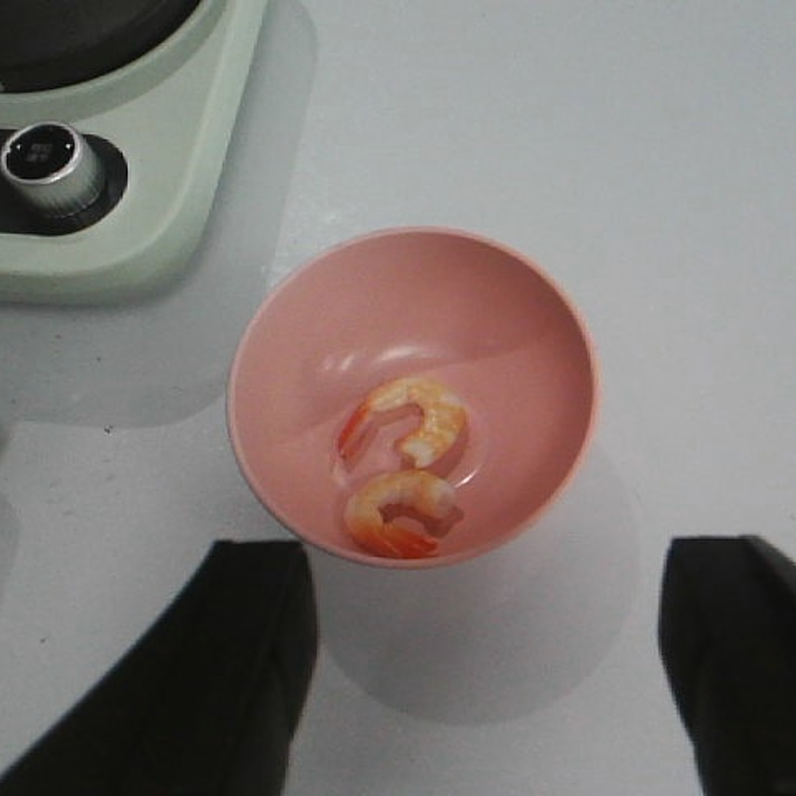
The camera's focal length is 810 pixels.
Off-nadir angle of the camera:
25°
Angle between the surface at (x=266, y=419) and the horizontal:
67°
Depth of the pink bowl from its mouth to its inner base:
49 mm
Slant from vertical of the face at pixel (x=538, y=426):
34°
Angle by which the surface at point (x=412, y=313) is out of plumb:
32°
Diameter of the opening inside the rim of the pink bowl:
127 mm
